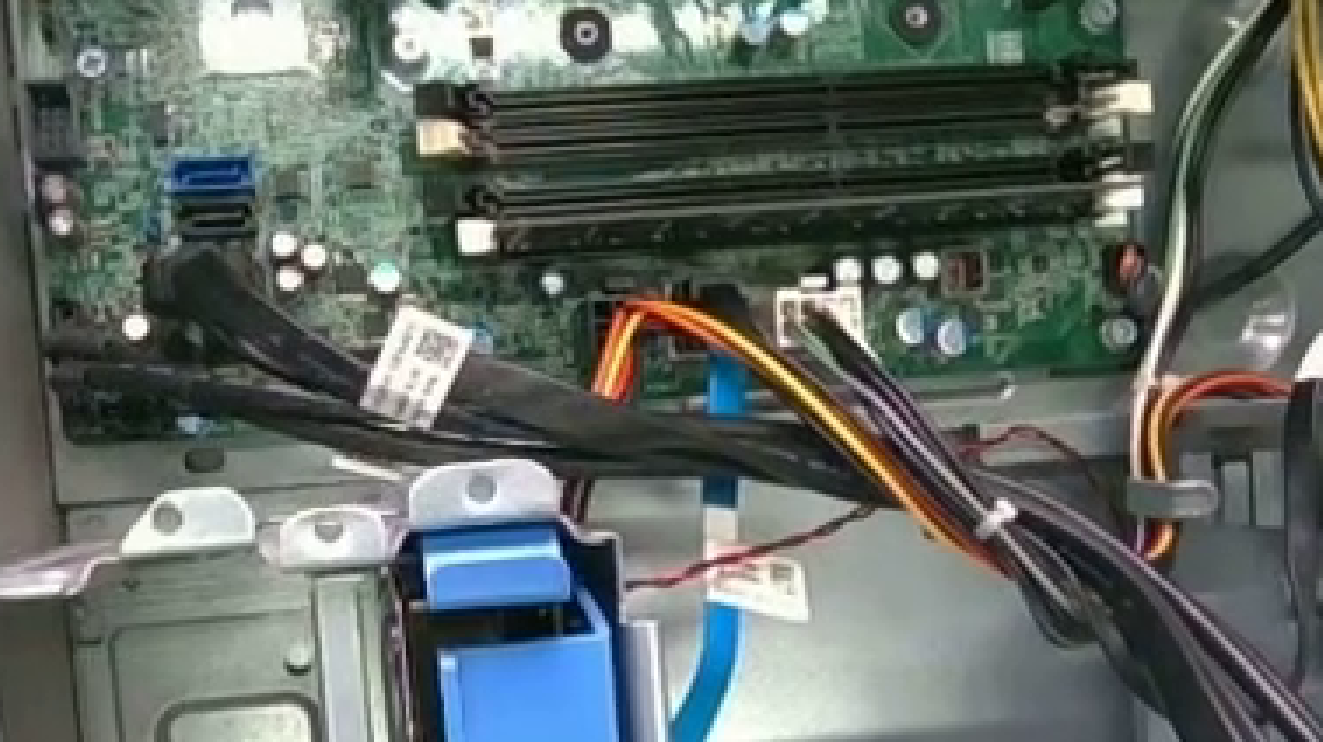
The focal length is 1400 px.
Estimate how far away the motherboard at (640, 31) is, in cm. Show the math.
True size ≈ 24.4 cm
Edges: (19, 31), (1121, 31)
Size in pixels = 1121 - 19 = 1102 px
Depth = focal length * true size / size in pixels = 1400 * 24.4 / 1102 = 31.0 cm
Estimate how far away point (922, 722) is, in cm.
33.7
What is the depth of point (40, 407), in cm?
28.7
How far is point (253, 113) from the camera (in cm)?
29.5
